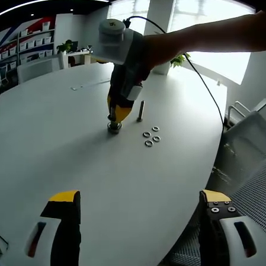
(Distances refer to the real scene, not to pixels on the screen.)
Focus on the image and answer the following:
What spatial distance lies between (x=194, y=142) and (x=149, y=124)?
13.8 centimetres

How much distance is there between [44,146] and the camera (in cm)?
23.7

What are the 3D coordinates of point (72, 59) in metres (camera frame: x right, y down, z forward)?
(-1.645, -2.038, 2.744)

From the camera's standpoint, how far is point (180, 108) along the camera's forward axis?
464 mm

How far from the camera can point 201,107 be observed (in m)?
0.517

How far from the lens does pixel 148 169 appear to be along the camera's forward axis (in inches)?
9.05

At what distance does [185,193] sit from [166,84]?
0.664 metres

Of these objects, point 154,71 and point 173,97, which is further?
point 154,71

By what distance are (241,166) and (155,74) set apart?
32.69 inches

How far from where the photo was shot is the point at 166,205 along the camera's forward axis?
17.6 cm

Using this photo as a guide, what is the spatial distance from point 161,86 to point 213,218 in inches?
26.73

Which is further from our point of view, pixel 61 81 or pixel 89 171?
pixel 61 81

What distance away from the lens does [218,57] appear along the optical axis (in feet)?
5.483

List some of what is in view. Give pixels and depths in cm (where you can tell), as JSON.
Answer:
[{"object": "washers", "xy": [147, 133], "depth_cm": 31.1}, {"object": "mesh chair", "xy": [254, 165]}]

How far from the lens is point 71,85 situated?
546 mm

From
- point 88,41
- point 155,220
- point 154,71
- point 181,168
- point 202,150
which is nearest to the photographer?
point 155,220

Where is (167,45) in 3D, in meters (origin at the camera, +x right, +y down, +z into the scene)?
(0.057, -0.150, 0.171)

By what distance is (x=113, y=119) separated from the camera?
282 mm
